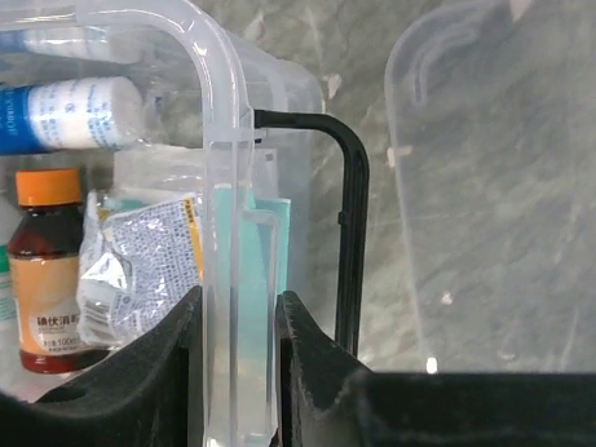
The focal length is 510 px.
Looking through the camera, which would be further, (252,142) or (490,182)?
(490,182)

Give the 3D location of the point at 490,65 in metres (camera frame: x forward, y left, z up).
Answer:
(0.208, -0.076, 0.063)

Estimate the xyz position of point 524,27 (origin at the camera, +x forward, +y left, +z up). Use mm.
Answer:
(203, -87, 76)

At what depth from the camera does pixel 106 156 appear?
0.805 feet

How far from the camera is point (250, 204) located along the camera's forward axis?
0.135 metres

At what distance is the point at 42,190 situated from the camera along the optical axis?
0.727 feet

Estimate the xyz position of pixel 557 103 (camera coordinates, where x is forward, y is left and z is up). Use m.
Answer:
(0.205, -0.101, 0.047)

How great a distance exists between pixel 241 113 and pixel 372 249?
0.120m

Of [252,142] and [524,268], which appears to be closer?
[252,142]

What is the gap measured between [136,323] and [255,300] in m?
0.098

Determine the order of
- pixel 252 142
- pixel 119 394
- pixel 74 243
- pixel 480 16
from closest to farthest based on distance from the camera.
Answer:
pixel 119 394
pixel 252 142
pixel 480 16
pixel 74 243

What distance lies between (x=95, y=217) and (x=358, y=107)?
12.4cm

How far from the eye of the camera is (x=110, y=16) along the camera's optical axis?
14.4 centimetres

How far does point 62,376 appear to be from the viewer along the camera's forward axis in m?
0.232

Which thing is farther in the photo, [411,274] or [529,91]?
[411,274]

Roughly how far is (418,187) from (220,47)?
121 millimetres

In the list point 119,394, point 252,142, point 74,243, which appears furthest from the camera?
point 74,243

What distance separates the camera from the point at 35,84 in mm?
231

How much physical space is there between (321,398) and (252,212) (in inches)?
2.87

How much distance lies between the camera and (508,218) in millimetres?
217

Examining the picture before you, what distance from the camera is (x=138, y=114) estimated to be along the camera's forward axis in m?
0.223

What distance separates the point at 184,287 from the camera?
204mm
